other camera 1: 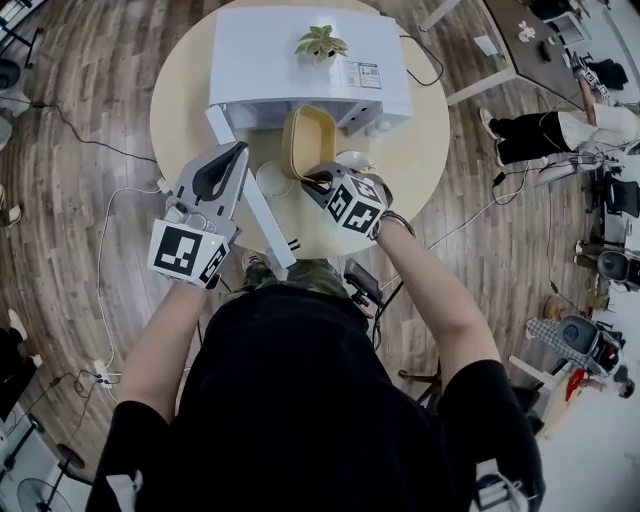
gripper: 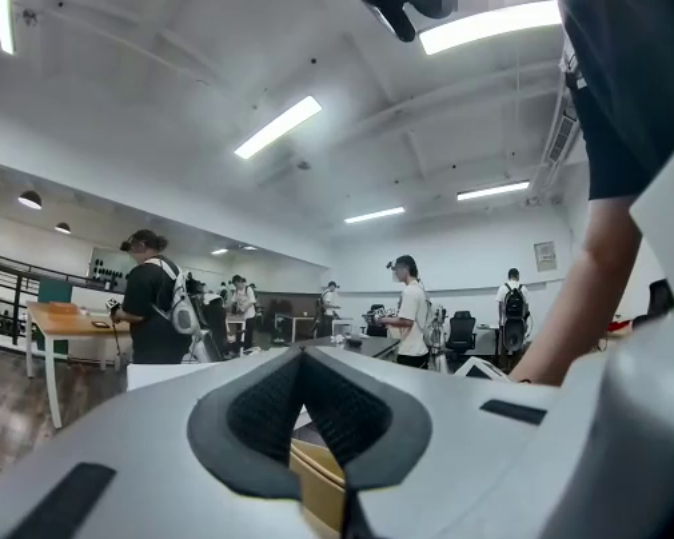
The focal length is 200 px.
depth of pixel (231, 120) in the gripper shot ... 2.28 m.
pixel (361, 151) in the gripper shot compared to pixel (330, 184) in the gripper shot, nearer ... Pixel (361, 151) in the gripper shot.
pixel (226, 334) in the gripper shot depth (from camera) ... 2.47 m.
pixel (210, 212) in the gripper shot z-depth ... 2.90 m.
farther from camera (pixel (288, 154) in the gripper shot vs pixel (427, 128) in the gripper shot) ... Pixel (288, 154) in the gripper shot.
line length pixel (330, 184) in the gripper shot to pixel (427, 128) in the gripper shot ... 2.10 m.
